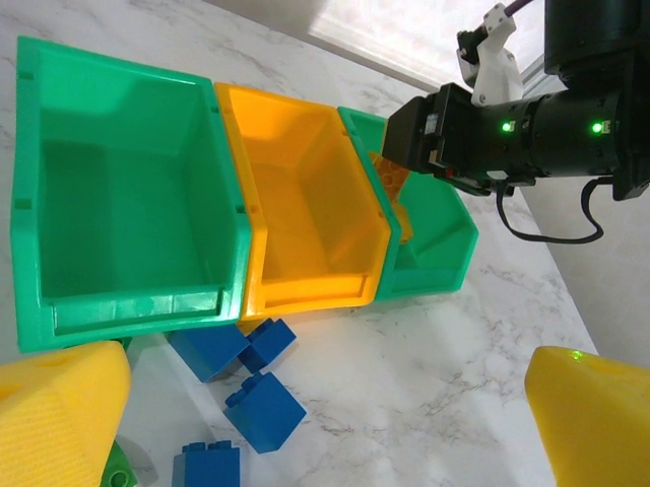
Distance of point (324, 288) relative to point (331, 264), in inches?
roughly 2.6 in

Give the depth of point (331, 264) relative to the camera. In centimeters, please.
roughly 36.9 cm

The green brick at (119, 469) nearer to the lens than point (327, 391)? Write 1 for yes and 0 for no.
1

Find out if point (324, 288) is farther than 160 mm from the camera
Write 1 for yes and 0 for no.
1

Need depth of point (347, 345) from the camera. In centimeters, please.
roughly 34.9 cm

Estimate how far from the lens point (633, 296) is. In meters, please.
roughly 0.581 m

